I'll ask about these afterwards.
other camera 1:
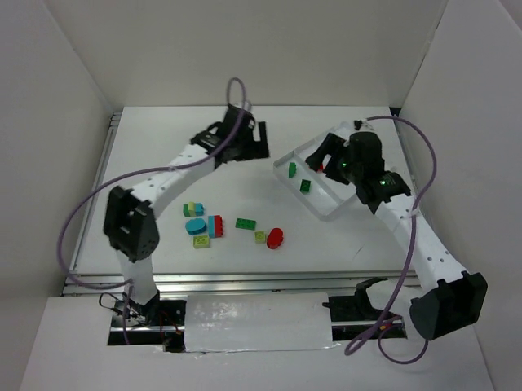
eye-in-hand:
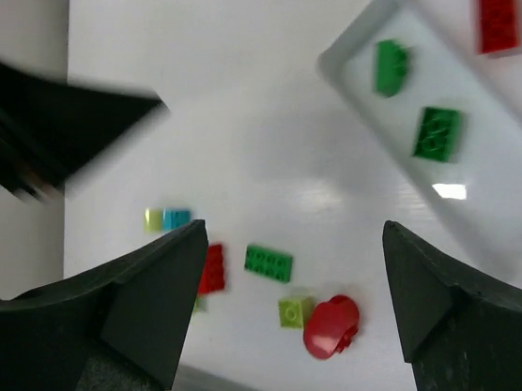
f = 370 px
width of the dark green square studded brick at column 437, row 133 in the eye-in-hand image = 33 millimetres
